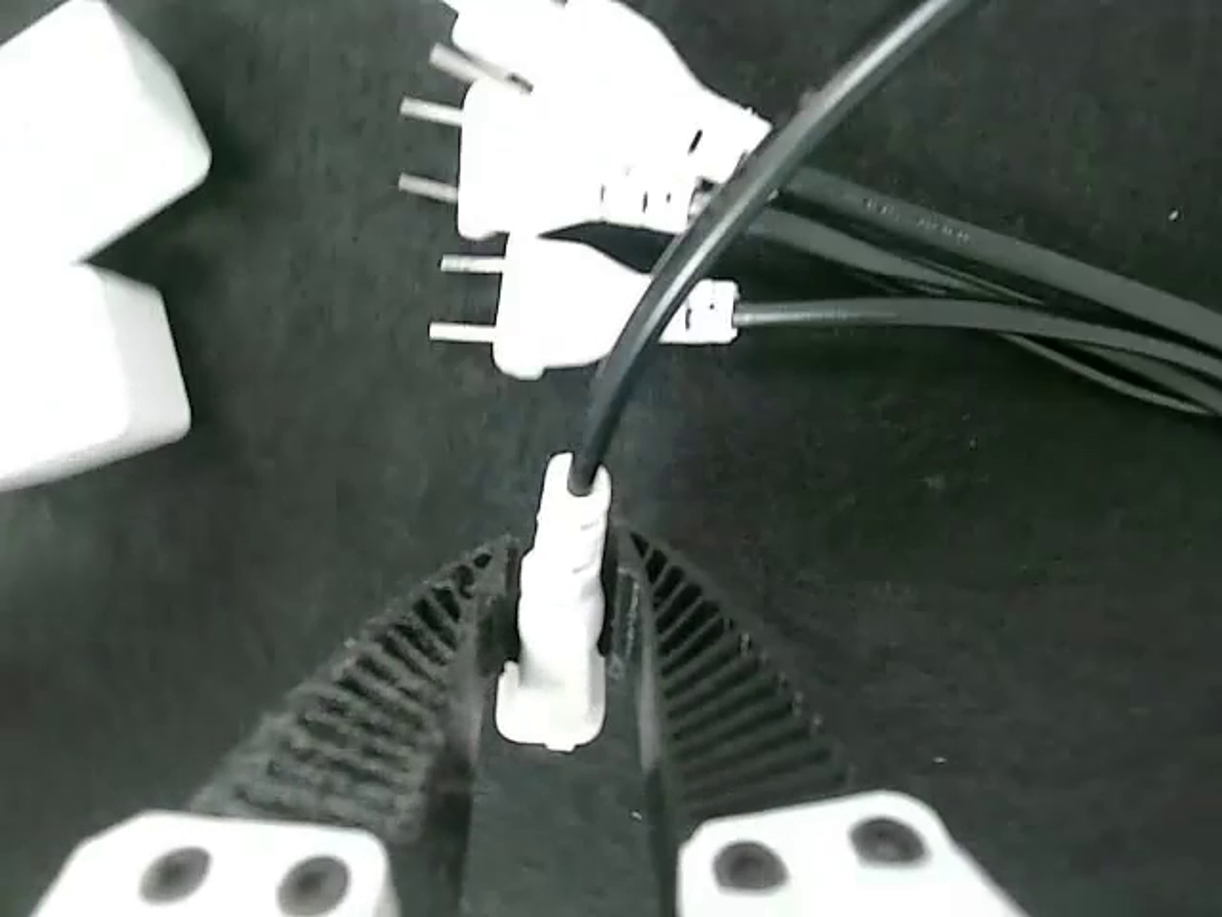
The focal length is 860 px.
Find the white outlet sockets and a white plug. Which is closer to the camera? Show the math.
White outlet sockets: at (77, 373), depth ~ 14.7 cm
White plug: at (554, 639), depth ~ 12.4 cm
Compare the depths: 12.4 < 14.7
Answer: white plug
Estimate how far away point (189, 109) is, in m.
0.153
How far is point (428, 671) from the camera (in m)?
0.101
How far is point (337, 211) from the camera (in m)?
0.159
